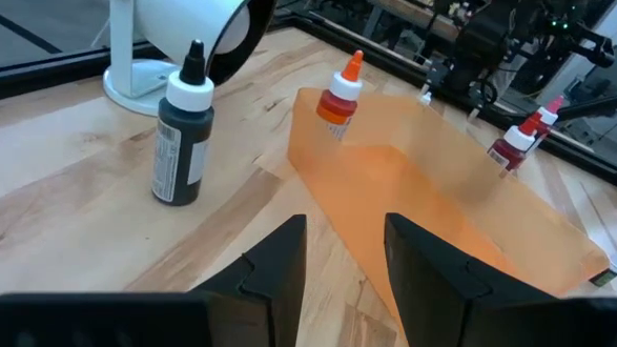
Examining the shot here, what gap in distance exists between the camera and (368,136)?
0.422 meters

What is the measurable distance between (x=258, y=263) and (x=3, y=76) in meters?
0.343

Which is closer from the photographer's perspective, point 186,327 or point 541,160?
point 186,327

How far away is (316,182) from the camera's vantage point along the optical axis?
1.009ft

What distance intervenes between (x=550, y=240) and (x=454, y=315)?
12.28 inches

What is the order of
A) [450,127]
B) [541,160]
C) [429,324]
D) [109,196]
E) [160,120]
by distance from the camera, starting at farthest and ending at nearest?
[541,160] → [450,127] → [109,196] → [160,120] → [429,324]

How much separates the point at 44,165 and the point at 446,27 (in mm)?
2218

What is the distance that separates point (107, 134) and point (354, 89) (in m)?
0.219

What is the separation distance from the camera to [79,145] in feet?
0.908

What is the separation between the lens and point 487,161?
351 mm

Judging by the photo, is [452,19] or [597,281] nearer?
[597,281]

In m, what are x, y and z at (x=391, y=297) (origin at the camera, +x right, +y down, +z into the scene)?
(0.061, 0.090, 0.247)

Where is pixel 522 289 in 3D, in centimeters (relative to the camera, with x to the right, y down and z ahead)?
(3.8, 2.1, 5.9)

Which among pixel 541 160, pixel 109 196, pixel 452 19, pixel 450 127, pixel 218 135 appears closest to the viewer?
pixel 109 196

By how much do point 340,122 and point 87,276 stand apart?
222 millimetres

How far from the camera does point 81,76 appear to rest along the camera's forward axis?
0.344 m

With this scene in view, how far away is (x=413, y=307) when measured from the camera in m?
0.081

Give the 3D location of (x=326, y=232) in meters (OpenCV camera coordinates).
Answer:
(0.015, 0.051, 0.291)

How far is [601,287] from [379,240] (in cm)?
30.6

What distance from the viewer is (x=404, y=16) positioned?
204.2 centimetres

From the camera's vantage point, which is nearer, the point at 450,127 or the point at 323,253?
the point at 323,253

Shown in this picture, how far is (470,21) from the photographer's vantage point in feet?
1.998

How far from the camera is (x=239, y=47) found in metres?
0.341
